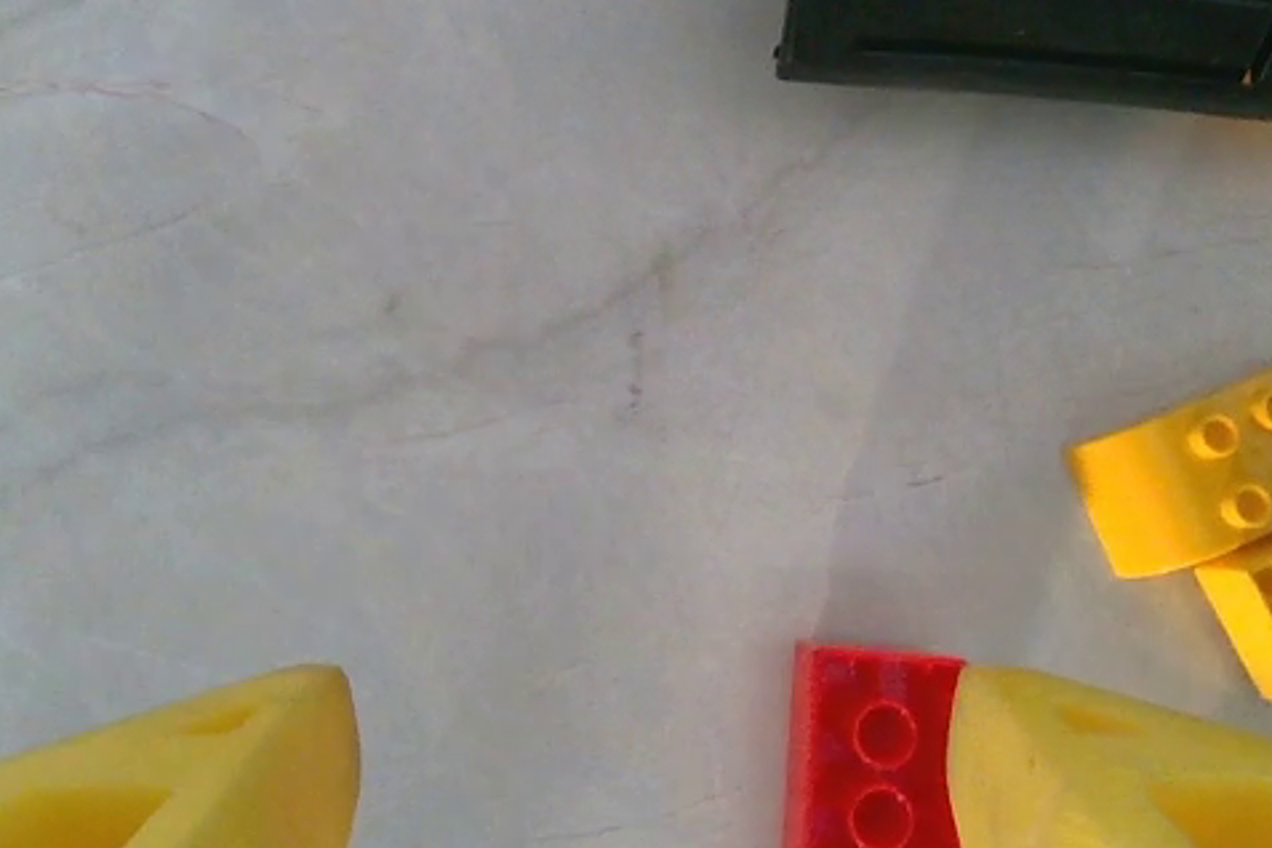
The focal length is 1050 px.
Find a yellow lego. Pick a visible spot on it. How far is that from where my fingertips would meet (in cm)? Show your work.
Where the fingertips would meet: at (655, 725), depth ≈ 9.3 cm
Yellow lego: at (1257, 457), depth ≈ 22.7 cm
Ahead = object depth − fingertip depth = 22.7 − 9.3 = 13.4 cm
Right of the fingertips ≈ 13.3 cm
Down from the fingertips ≈ -0.7 cm
Total distance = √(ahead² + right² + down²) = √(13.4² + 13.3² + (-0.7)²) = 18.9 cm
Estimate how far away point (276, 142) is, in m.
0.246
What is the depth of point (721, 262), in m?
0.248
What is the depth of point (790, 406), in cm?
24.2
